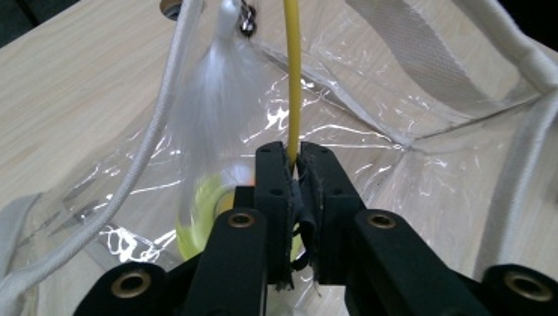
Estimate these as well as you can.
<question>What's the range from the camera to pixel (417, 301)? Use a full sentence.</question>
<answer>From the lens, pixel (417, 301) is about 5.3 cm away.</answer>
<question>does pixel (479, 237) sit further than 60 cm away from the lens</question>
<answer>no</answer>
<question>How much distance separates the camera from pixel (194, 304)? Use a full sentence.</question>
<answer>Seen from the camera, pixel (194, 304) lies at a depth of 5.0 cm.</answer>
<question>Estimate depth: pixel (411, 6). Use a full sentence.</question>
<answer>Judging by eye, pixel (411, 6) is 16.2 cm from the camera.</answer>
